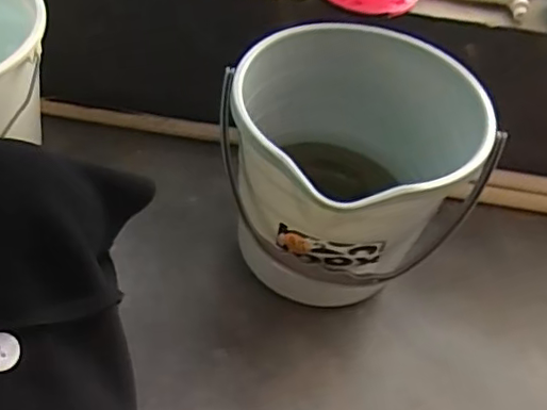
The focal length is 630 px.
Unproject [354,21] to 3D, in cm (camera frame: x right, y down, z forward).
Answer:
(10.1, -23.9, 84.1)

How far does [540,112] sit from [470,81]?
27.0 cm

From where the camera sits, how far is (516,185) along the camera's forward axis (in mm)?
1048

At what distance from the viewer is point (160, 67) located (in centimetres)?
97.6

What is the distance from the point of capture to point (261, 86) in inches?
32.32

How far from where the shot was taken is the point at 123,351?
380mm

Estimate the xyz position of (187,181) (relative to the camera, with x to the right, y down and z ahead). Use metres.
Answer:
(-0.138, -0.037, 0.978)

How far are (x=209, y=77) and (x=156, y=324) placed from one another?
0.406m

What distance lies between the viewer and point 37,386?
0.329m

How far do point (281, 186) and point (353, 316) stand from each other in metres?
0.252

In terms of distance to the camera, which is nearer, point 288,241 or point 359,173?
point 288,241

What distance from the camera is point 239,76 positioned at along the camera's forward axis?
2.488ft

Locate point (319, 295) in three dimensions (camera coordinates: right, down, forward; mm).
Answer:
(56, 120, 861)

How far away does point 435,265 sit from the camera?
36.86 inches

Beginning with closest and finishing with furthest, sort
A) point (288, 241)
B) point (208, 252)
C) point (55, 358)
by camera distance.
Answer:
point (55, 358) → point (288, 241) → point (208, 252)

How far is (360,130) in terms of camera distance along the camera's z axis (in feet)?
2.970

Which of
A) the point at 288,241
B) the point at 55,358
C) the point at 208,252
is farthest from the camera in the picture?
the point at 208,252

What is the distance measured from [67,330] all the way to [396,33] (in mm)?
617

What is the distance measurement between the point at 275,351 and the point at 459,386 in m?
0.232

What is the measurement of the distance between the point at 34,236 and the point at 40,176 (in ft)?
0.126

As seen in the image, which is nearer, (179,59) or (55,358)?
(55,358)

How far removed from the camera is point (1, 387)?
1.043 feet
